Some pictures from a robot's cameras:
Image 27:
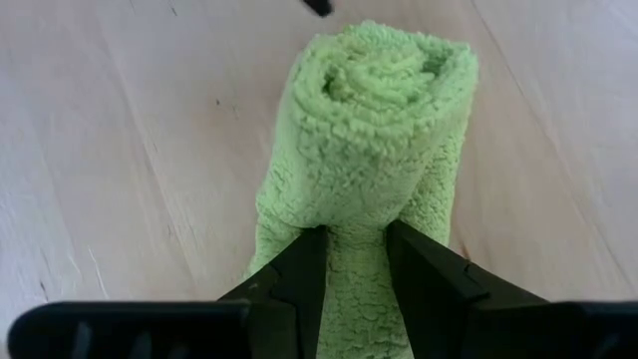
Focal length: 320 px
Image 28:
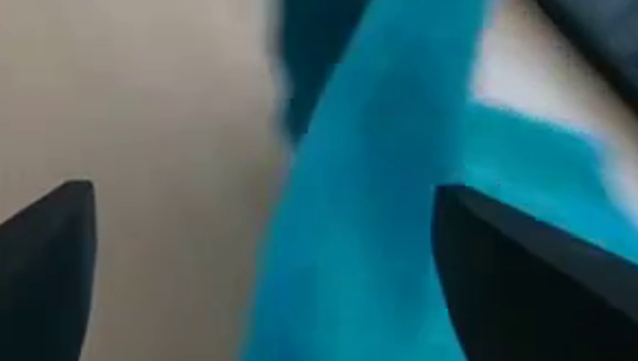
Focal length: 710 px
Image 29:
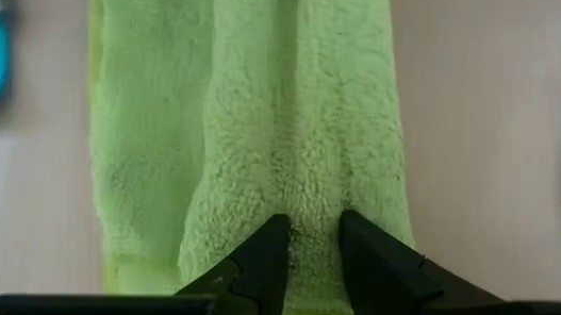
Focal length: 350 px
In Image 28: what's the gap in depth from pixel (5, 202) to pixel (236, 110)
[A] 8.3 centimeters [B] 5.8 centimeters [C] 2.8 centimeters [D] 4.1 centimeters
A
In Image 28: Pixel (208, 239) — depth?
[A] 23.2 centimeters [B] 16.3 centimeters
A
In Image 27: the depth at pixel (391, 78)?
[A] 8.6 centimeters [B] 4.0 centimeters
A
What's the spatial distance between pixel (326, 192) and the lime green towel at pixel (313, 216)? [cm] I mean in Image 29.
0.8 centimeters
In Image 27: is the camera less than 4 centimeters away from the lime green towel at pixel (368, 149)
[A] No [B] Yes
A
